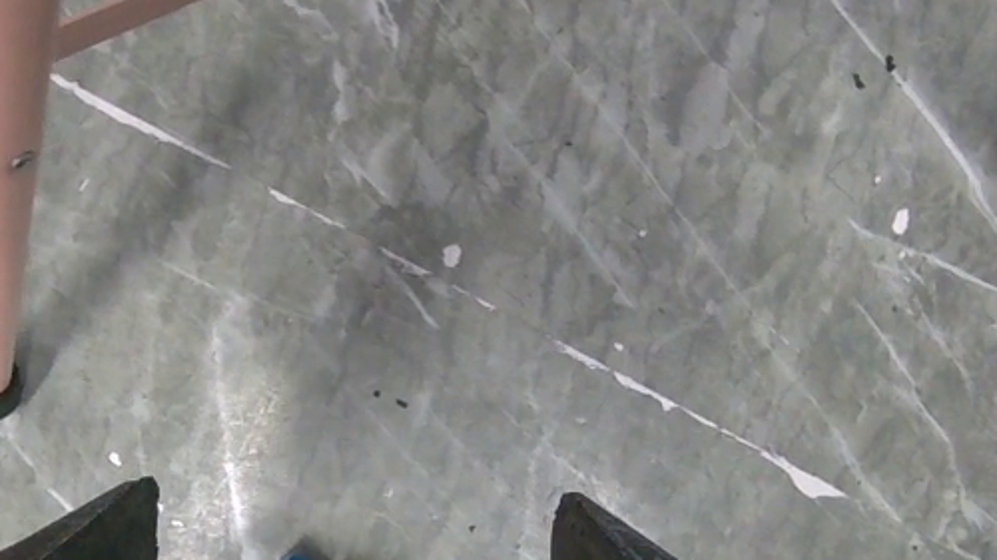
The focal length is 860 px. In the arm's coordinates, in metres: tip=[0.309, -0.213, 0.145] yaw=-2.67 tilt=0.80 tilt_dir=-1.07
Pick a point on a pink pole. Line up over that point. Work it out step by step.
Pink pole: at (6, 130)
Going straight down, the gripper lands at: (380, 421)
Offset right in the image ≈ -0.055 m
Offset up in the image ≈ 0.060 m
Image right, in the arm's axes = (cos(yaw), sin(yaw)) = (cos(-2.67), sin(-2.67)) = (-0.891, -0.454)
Image up, in the arm's axes = (-sin(yaw), cos(yaw)) = (0.454, -0.891)
Move = offset right × image right + offset up × image up = -0.055 × (-0.891, -0.454) + 0.060 × (0.454, -0.891) = (0.076, -0.028) m
Goal = tip + move = (0.309, -0.213) + (0.076, -0.028) = (0.385, -0.241) m
Distance to move = √(0.076² + (-0.028)²) = 0.081 m
Lined up to begin with (within 0.02 m)? 0.081 ≥ 0.02, so no
